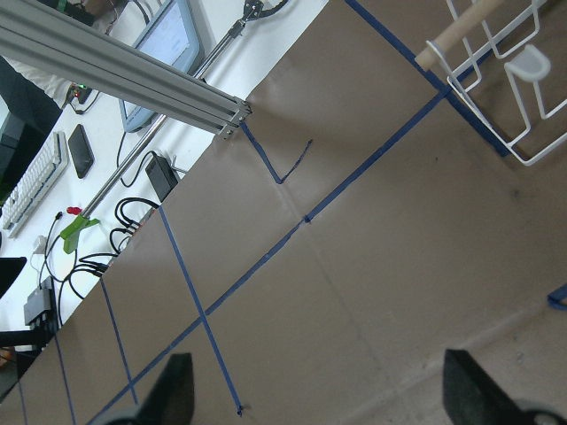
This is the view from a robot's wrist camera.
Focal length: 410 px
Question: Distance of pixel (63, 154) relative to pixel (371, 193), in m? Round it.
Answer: Around 1.05 m, point to point.

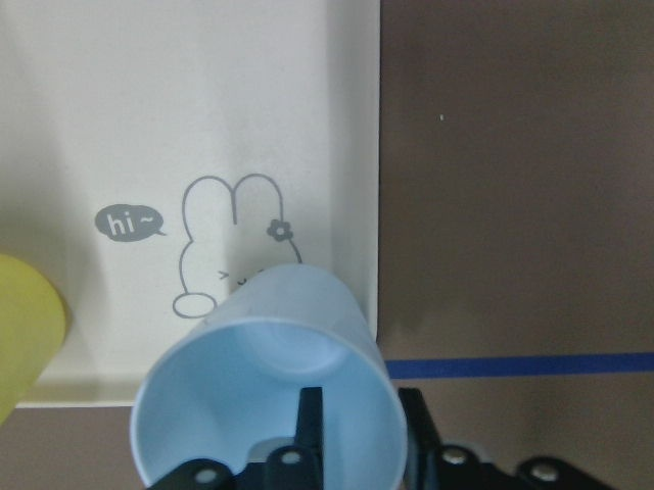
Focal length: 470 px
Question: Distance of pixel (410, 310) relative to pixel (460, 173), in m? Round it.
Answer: Around 0.06 m, point to point.

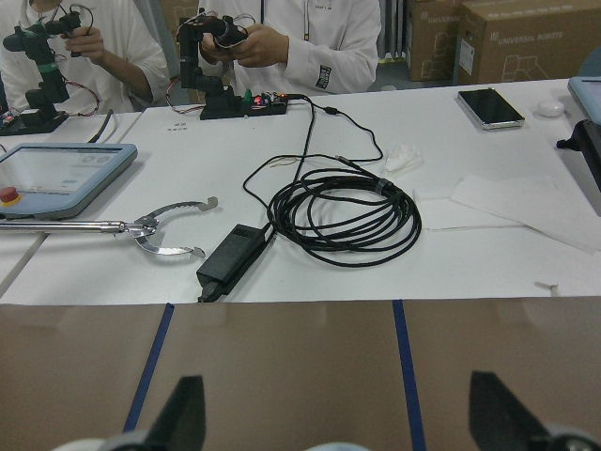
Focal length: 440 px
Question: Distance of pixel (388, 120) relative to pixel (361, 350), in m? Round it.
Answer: Around 0.61 m, point to point.

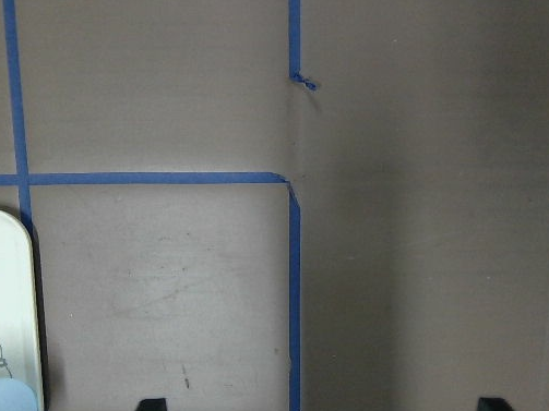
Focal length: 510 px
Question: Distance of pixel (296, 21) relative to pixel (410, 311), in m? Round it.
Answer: Around 0.28 m, point to point.

